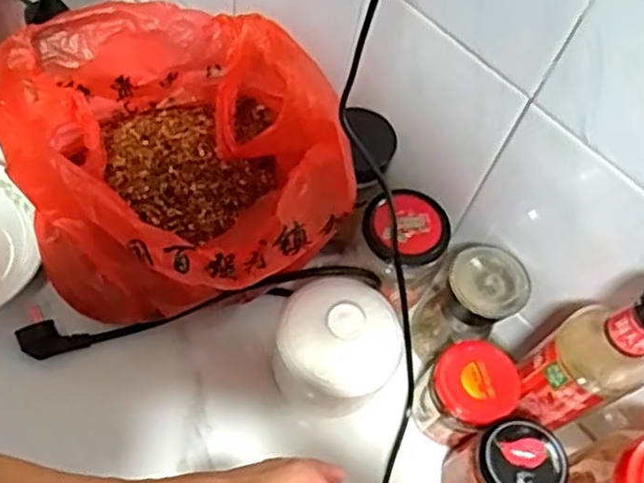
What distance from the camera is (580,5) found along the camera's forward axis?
427 millimetres

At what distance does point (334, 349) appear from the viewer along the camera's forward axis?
55.7cm

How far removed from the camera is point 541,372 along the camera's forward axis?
1.809 feet

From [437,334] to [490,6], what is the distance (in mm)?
296

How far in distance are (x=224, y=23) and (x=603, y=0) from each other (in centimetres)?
32.8

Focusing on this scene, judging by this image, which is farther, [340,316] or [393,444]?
[393,444]

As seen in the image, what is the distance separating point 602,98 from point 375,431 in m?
0.326

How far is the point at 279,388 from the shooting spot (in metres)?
0.627

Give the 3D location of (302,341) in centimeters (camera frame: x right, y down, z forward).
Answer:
(-1.7, 7.8, 55.7)

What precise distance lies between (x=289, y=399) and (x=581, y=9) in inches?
14.87

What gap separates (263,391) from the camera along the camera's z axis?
629mm

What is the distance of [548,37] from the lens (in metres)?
0.456

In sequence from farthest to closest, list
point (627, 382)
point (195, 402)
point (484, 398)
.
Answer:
point (195, 402) → point (484, 398) → point (627, 382)

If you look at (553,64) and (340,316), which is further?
(340,316)

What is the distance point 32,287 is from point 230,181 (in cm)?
21.1

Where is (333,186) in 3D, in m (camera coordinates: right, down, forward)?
(0.006, -0.040, 0.526)

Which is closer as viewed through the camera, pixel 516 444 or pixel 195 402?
pixel 516 444

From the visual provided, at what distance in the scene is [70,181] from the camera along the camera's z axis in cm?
51.4

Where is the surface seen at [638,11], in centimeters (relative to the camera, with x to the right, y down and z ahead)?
(16.2, -11.9, 40.0)

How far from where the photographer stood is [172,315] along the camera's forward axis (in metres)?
0.603

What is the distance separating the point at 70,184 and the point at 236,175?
0.166m

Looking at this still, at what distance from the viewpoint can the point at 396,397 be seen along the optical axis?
2.062 ft

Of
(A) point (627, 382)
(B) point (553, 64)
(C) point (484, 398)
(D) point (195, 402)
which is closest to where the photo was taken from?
(B) point (553, 64)
